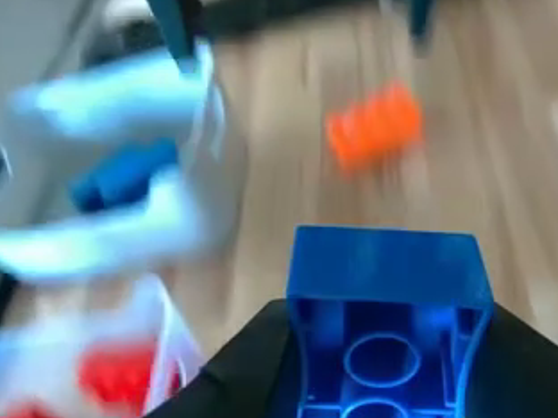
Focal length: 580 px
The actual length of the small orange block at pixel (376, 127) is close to three inches.
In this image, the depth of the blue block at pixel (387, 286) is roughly four inches.
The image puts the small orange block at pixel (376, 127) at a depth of sixteen inches.
